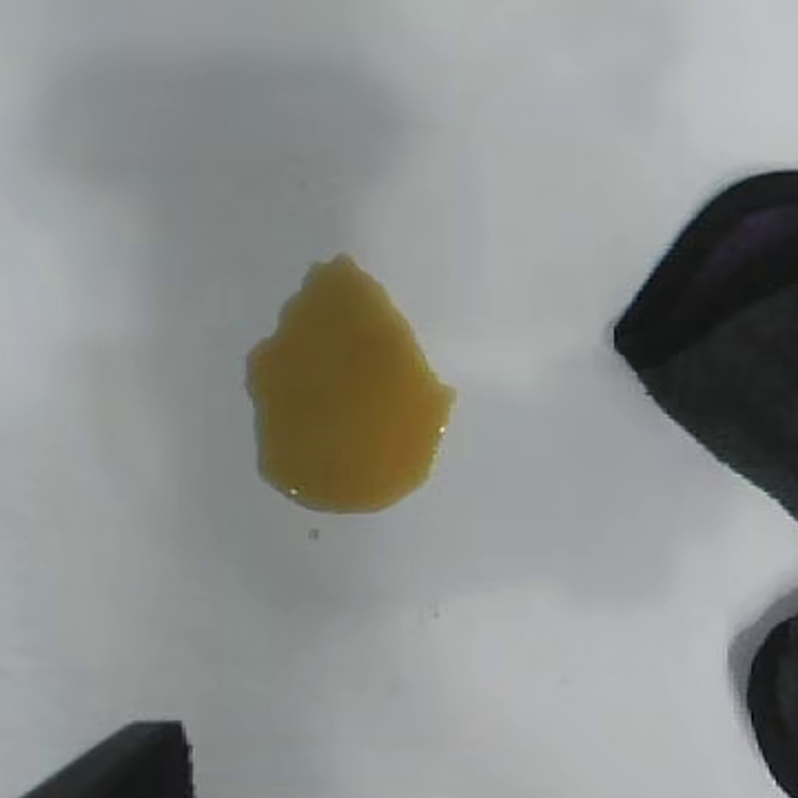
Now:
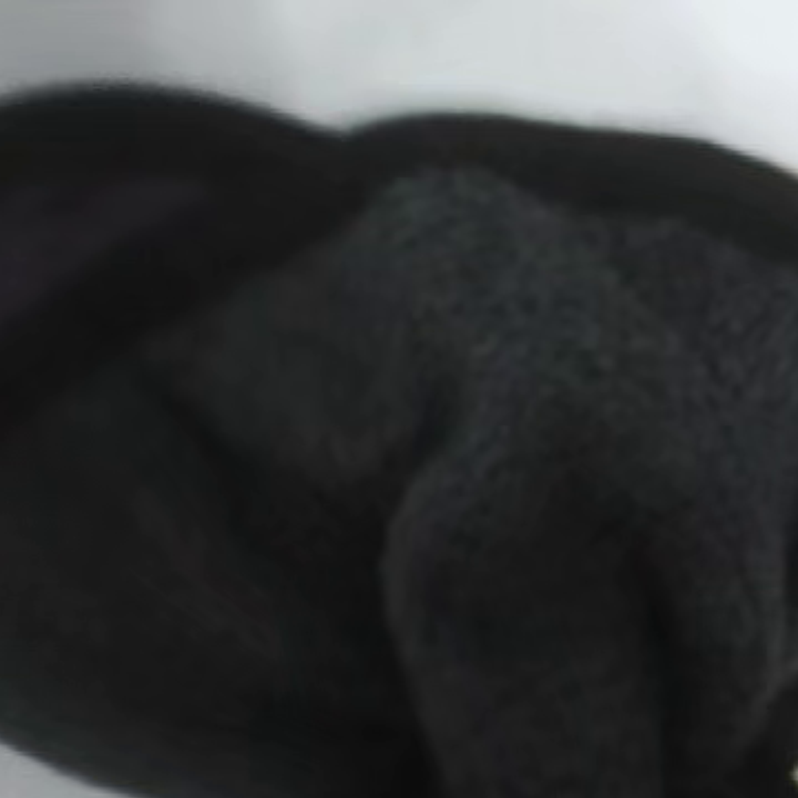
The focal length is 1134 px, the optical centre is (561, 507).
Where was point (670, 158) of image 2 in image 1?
out of view
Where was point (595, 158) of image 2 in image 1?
out of view
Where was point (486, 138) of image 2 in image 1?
out of view
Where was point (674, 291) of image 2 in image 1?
out of view
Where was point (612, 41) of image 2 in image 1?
out of view
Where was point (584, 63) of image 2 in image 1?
out of view
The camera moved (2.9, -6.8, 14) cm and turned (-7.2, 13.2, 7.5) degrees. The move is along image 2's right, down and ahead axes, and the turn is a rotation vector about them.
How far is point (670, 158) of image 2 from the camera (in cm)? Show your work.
Same point in image 1: out of view, so can't triangulate
Depth by eye ~ 10.5 cm
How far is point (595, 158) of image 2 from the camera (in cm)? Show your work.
Same point in image 1: out of view, so can't triangulate
Depth by eye ~ 10.4 cm
